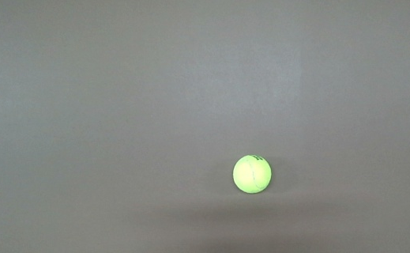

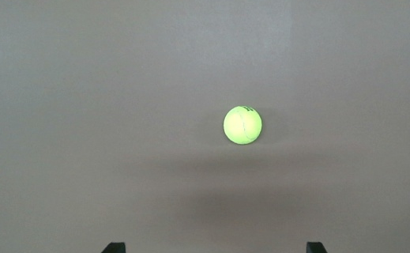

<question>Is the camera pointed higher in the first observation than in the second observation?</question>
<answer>yes</answer>
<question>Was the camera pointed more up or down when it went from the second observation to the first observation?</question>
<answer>up</answer>
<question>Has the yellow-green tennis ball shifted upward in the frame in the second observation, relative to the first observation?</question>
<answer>yes</answer>
